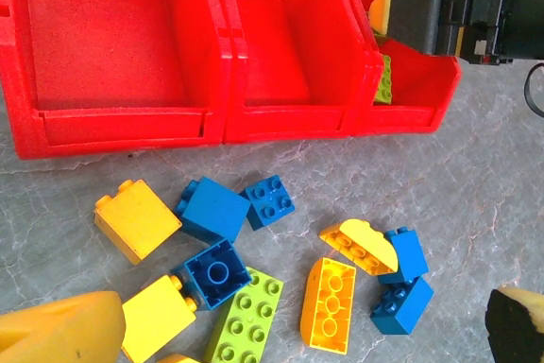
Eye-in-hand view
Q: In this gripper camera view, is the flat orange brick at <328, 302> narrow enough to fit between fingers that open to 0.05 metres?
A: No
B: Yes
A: B
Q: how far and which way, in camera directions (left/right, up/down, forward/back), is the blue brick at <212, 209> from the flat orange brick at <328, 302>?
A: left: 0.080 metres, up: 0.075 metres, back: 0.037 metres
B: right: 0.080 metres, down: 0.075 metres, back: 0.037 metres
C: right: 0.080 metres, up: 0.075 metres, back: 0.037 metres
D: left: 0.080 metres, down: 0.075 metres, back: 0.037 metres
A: A
